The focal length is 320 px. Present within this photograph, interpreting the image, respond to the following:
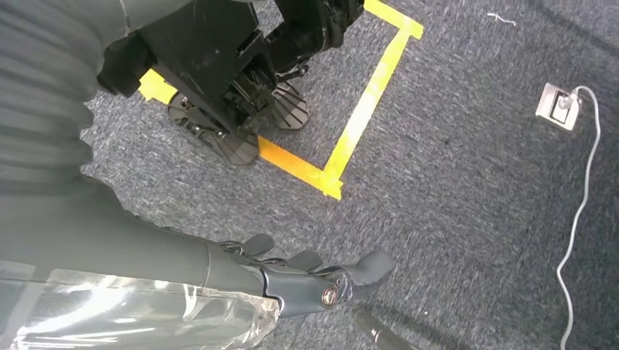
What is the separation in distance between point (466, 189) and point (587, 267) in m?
0.37

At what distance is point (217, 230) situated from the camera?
0.72 m

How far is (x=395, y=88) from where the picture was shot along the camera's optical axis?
2.746 feet

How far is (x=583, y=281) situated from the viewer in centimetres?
79.5

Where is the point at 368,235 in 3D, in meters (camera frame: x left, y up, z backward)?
(-0.146, -0.138, -0.757)

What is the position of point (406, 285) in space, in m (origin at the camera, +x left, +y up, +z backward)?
(-0.234, -0.254, -0.744)

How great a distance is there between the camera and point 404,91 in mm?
839

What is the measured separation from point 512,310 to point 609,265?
0.30 meters

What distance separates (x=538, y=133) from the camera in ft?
2.82

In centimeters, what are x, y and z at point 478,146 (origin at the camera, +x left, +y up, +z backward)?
(-45.4, 8.7, -83.4)

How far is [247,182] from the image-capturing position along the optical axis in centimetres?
74.8

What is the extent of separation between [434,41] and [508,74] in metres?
0.23

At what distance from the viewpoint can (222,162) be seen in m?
0.75

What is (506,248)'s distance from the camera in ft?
2.59

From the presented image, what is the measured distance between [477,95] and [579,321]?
0.63 metres

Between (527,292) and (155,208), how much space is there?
3.017ft

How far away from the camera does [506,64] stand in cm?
88.8

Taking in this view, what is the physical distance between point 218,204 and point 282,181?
0.16 meters
